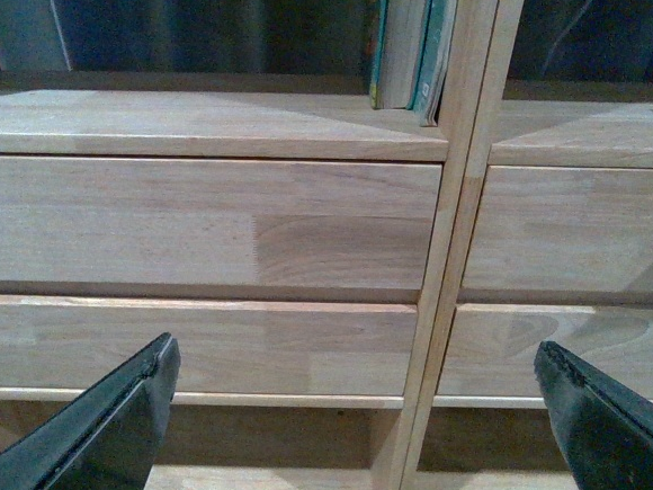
[request] Let me know the depth of the drawer fronts near (181, 220). [m] Digits only.
[reply] 0.411
[request] How far is the spot at (269, 207) located from the drawer fronts near (181, 220)? [m] Digits only.
[reply] 0.083
[request] What is the distance between the camera and the spot at (330, 231)? [m] Digits only.
[reply] 0.419
[request] Distance from camera: which is greater, the spot at (269, 207) or the spot at (414, 331)?
[reply] spot at (414, 331)
[request] What's the depth to the spot at (429, 273)? [m] Digits only.
[reply] 0.441
[request] Camera-to-spot at (598, 417) range? [m] Digits only.
[reply] 0.081
[request] How long would a straight line from the spot at (598, 417) to the spot at (414, 331) be? [m] Digits only.
[reply] 0.408
[request] Give the depth of the spot at (26, 278) relative to the camera. [m] Digits only.
[reply] 0.443
